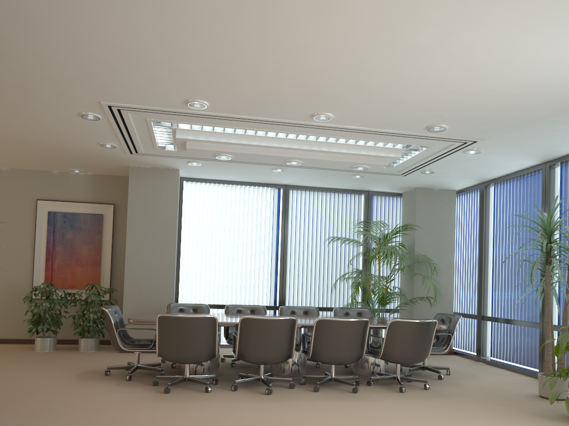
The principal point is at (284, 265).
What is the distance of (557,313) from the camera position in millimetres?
6747

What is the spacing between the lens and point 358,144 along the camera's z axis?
6.34 m

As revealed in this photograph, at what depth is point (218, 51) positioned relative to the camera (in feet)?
12.7

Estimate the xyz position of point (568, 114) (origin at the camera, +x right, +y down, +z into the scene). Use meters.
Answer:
(2.89, -1.53, 4.99)

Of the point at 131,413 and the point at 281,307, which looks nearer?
the point at 131,413

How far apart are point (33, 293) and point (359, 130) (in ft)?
19.3

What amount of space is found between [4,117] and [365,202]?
610 cm

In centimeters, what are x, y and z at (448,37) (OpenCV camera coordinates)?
(119, -164, 354)

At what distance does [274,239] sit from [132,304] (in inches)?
111

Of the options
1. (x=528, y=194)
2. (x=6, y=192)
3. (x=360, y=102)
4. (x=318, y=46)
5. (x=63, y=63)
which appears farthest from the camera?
(x=6, y=192)

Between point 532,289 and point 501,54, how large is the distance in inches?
177

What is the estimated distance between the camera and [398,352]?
5704 mm

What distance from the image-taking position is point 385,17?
3297 millimetres

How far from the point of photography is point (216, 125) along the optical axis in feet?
18.8

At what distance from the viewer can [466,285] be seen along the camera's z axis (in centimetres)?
899

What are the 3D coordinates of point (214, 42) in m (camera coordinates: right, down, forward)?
(-0.54, -1.70, 3.73)

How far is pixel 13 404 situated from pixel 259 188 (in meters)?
5.70

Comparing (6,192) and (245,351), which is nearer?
(245,351)

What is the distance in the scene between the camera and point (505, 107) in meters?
4.85

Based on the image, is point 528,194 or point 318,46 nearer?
point 318,46

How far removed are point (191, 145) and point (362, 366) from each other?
3.64 metres

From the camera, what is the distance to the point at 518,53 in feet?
12.3

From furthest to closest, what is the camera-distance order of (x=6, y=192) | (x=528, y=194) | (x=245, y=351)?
(x=6, y=192)
(x=528, y=194)
(x=245, y=351)
